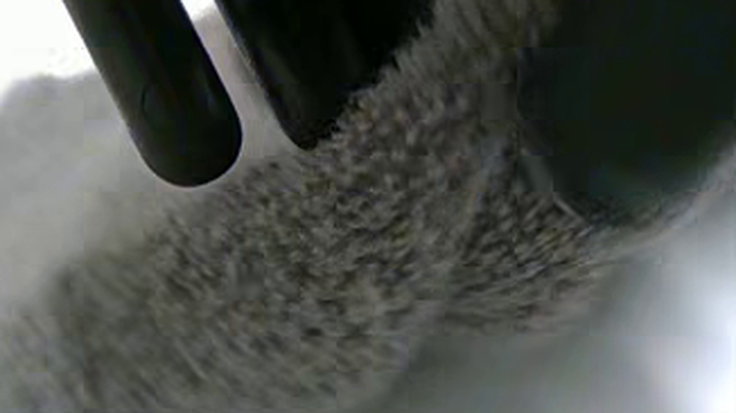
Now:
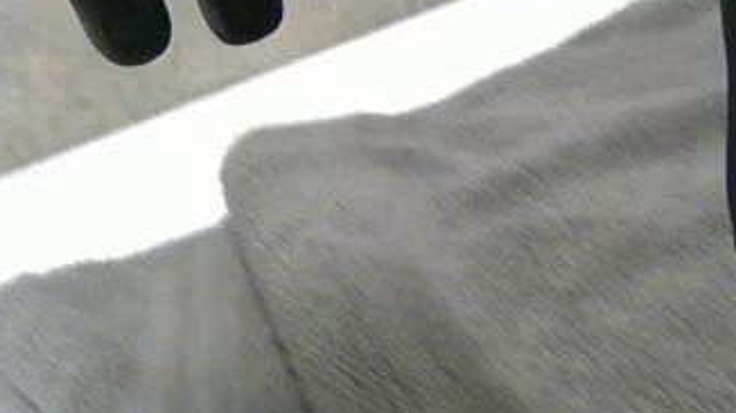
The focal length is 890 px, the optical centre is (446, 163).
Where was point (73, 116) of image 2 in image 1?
out of view
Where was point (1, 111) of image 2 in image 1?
out of view
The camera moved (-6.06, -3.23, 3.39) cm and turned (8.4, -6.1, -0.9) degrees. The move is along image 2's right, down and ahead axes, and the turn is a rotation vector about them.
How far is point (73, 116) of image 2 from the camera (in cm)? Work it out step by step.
In image 1: out of view, so can't triangulate
Estimated depth: about 67.0 cm
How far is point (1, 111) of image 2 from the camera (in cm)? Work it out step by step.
In image 1: out of view, so can't triangulate
Estimated depth: about 65.4 cm
